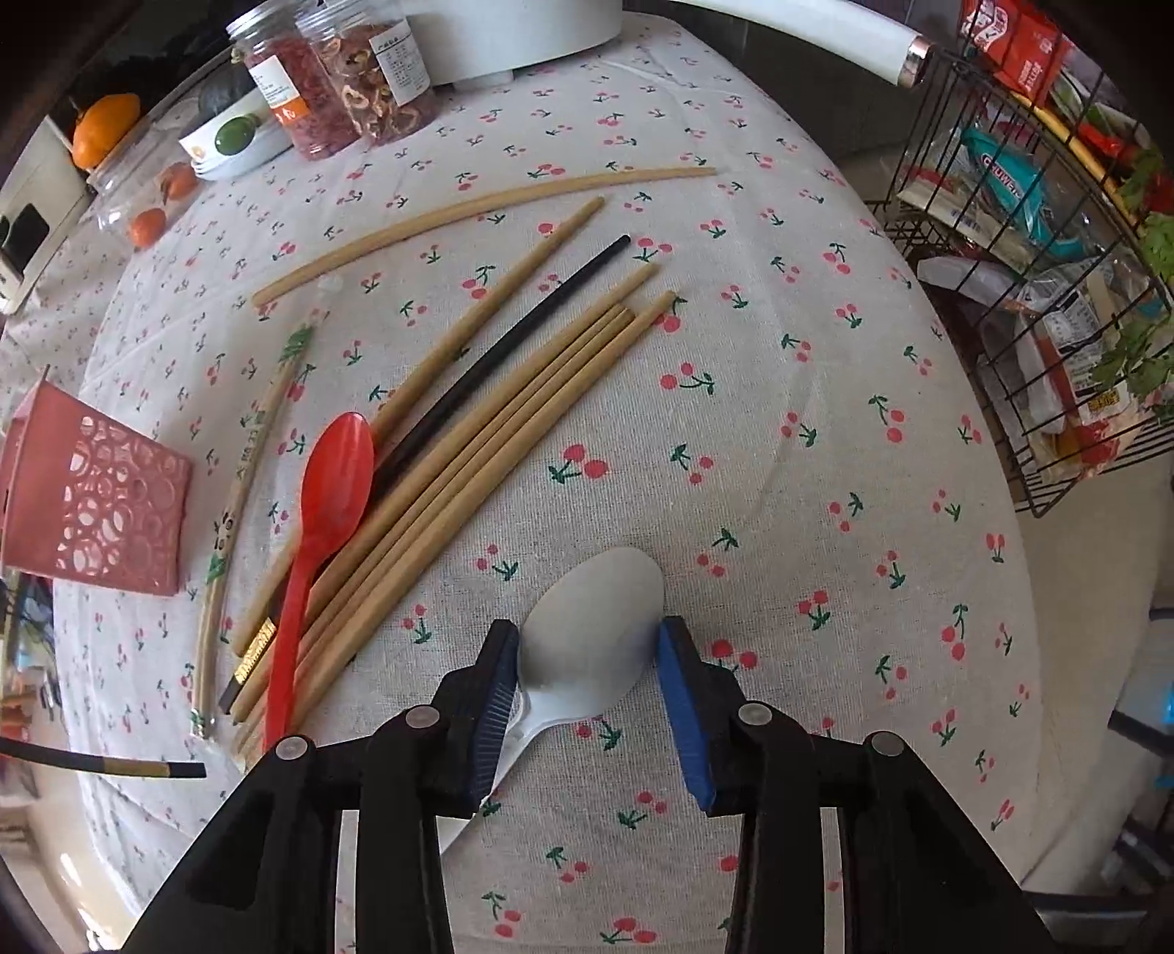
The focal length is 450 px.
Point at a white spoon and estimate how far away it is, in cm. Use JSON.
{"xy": [588, 637], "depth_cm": 11.6}
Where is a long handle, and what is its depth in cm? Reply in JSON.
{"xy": [279, 700], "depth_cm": 11.7}
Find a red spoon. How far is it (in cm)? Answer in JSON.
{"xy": [340, 468], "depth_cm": 12.8}
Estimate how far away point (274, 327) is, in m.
0.164
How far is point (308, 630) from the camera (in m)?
0.130
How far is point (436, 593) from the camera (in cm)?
13.2
